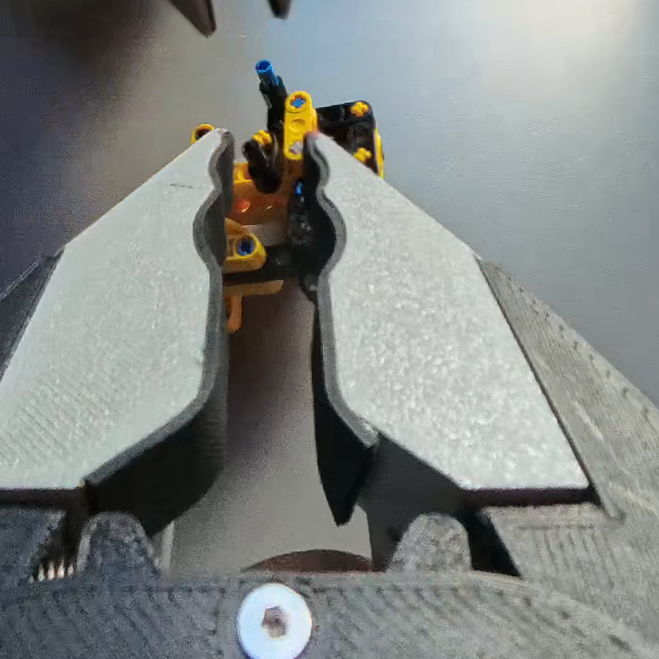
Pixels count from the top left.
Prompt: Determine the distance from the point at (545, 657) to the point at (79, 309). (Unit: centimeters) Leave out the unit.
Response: 6.4

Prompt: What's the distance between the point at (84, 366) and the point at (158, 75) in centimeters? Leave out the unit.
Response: 18.3

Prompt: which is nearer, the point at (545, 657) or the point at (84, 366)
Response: point at (545, 657)

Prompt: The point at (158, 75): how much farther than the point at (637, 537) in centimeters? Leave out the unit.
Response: 15.4

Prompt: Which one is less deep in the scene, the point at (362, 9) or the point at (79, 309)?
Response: point at (79, 309)

